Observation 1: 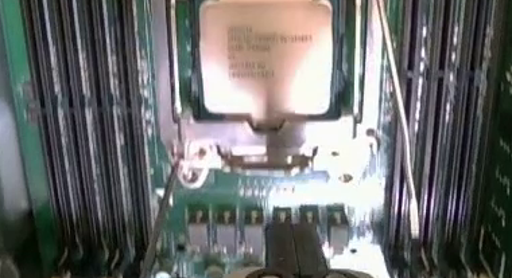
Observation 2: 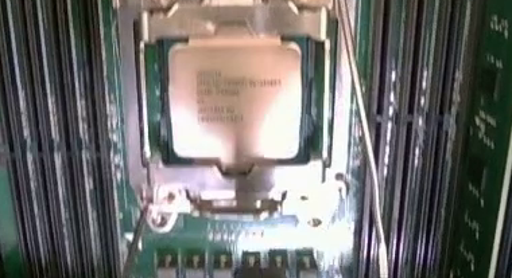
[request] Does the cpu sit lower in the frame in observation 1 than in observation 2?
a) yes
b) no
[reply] b)
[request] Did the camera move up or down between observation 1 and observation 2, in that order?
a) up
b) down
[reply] a)
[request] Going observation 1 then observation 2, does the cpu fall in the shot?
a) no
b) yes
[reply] b)
